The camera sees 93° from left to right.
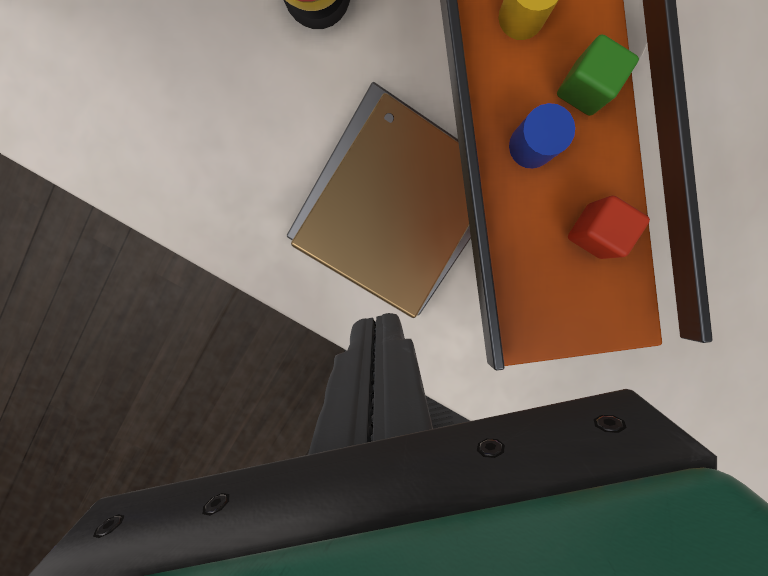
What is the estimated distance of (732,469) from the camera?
544 millimetres

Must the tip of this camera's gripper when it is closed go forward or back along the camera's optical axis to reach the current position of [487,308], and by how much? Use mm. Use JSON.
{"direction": "forward", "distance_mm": 78}

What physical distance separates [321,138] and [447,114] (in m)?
0.15

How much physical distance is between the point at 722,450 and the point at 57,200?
1986mm

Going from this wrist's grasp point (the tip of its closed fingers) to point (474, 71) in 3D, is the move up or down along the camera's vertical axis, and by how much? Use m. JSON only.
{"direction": "up", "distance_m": 0.195}

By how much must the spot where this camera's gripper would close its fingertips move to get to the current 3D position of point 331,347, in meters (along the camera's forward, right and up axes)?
(1.310, -0.214, -0.220)

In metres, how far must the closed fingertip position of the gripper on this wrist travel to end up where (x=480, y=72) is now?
0.23

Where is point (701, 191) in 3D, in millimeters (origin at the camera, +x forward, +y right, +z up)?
(452, 396, 120)

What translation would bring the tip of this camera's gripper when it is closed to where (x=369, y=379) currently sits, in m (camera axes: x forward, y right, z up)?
(-0.063, -0.003, -0.005)

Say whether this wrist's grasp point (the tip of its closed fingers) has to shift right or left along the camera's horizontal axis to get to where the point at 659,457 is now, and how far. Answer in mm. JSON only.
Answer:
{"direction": "right", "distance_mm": 43}

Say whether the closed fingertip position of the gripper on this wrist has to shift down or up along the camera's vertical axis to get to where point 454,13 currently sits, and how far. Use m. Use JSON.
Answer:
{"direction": "up", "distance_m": 0.218}

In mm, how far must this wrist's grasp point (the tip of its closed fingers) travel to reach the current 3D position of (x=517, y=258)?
159

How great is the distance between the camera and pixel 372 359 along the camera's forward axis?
0.14 meters

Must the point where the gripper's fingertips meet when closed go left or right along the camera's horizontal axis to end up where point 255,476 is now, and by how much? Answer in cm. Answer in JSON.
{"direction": "left", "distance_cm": 2.3}

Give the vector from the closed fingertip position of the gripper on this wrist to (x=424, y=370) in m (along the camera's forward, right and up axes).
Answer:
(0.319, 0.058, -0.089)

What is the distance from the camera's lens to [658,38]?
0.26 metres

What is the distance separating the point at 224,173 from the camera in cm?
44.2

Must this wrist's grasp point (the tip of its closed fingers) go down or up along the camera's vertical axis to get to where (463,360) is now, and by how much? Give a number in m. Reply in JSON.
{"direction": "down", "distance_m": 0.075}

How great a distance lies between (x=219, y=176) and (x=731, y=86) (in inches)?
24.32

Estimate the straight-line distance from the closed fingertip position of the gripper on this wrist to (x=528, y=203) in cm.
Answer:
18.1
